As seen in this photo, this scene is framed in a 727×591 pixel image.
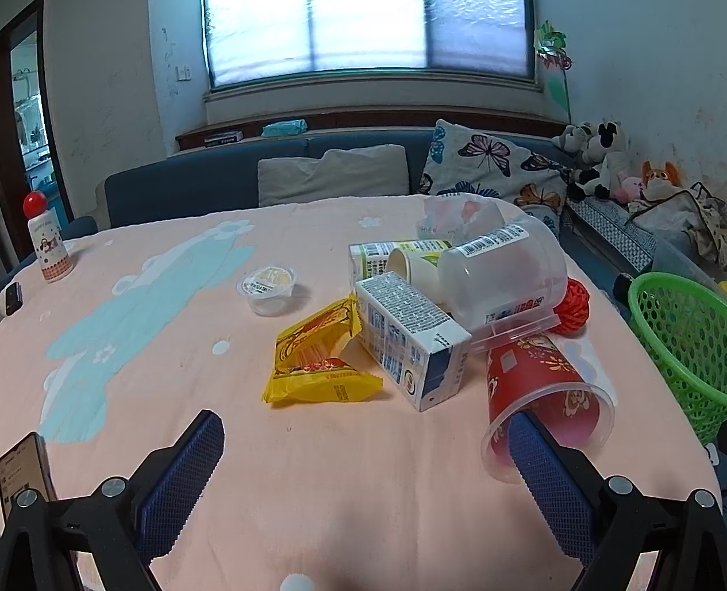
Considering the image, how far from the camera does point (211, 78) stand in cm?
181.1

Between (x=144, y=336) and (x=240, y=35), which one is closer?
(x=144, y=336)

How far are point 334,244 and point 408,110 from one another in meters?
1.276

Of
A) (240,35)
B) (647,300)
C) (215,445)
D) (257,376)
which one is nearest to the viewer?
(215,445)

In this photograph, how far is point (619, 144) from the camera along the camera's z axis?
3.409 feet

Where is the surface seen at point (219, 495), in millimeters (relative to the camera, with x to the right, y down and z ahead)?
(-98, 135, 199)

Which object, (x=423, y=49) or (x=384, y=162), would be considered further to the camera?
(x=423, y=49)

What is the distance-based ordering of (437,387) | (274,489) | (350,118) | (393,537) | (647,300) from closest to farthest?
1. (393,537)
2. (274,489)
3. (437,387)
4. (647,300)
5. (350,118)

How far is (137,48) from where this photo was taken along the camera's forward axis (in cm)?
112.3

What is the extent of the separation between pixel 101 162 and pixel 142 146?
295mm

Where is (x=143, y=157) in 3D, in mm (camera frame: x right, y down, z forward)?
(-1096, -706, 1435)

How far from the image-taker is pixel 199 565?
153 millimetres

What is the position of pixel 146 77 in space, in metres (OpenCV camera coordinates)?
(-1.028, -1.058, 1.220)

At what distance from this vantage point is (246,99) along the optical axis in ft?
5.945

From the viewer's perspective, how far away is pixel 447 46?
171.6 centimetres

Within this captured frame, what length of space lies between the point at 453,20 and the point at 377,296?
7.233 ft

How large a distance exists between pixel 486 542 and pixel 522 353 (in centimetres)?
12.7

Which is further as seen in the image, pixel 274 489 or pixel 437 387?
pixel 437 387

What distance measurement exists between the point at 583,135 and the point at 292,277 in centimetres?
146.3

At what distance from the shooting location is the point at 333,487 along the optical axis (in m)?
0.208

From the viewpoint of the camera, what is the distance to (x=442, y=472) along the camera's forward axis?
21.2cm

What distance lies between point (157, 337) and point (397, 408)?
284 mm

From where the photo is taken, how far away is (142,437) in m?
0.241
